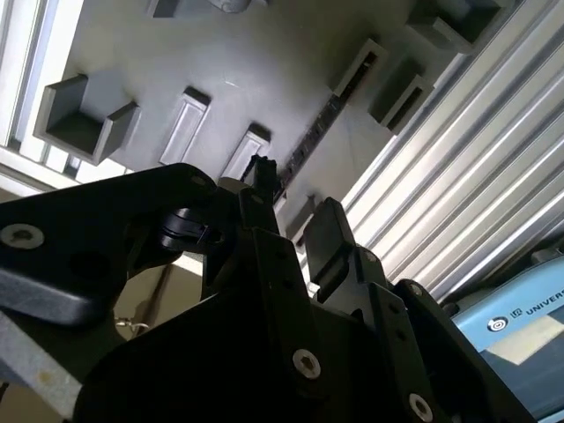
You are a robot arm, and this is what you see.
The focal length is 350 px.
Which has the larger distance to the camera, the spot at pixel <333, 100> or the spot at pixel <344, 177>?
It's the spot at pixel <344, 177>.
How much distance separates the camera from the spot at pixel <92, 119>? No need to be exact.
The spot at pixel <92, 119> sits about 23 cm away.
At what distance from the camera does the spot at pixel <110, 33> appear? No need to be exact.
About 21 cm.
So how far away from us is the spot at pixel <461, 356> in this picture? No need to be exact.
Approximately 9 cm.
Can you estimate how far the spot at pixel <461, 356> is from the spot at pixel <344, 177>? No need to be exact.
Roughly 18 cm in a straight line.
